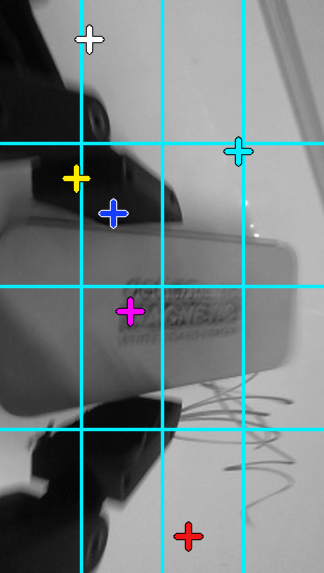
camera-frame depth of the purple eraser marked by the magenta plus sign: 0.090 meters
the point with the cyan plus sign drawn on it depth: 0.149 meters
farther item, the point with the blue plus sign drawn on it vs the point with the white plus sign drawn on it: the point with the white plus sign drawn on it
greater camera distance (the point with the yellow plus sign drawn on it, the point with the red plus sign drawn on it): the point with the red plus sign drawn on it
